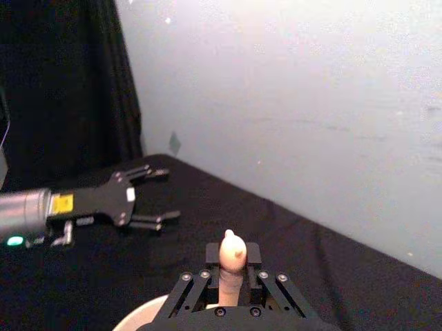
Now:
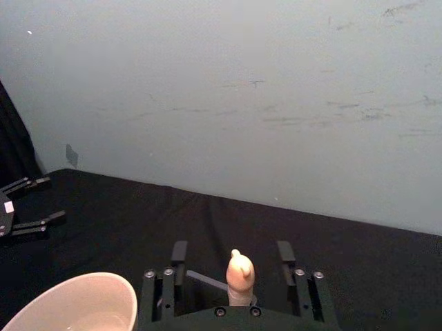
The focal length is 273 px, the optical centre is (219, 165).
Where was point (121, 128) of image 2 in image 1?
[234, 128]
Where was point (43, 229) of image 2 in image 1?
[158, 227]
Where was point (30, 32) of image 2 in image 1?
[168, 20]
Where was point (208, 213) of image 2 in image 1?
[318, 246]
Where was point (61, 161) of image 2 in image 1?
[163, 145]
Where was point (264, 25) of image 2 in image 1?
out of view
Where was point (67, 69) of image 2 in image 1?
[194, 60]
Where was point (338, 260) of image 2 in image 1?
out of view
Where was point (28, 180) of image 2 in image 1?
[149, 168]
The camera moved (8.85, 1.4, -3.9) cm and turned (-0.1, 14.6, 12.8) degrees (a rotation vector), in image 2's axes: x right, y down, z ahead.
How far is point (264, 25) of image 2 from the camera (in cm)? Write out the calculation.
Same point in image 1: out of view, so can't triangulate
Depth by eye ≈ 36.6 cm
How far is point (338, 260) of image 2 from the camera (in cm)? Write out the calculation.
Same point in image 1: out of view, so can't triangulate
Depth by eye ≈ 35.0 cm
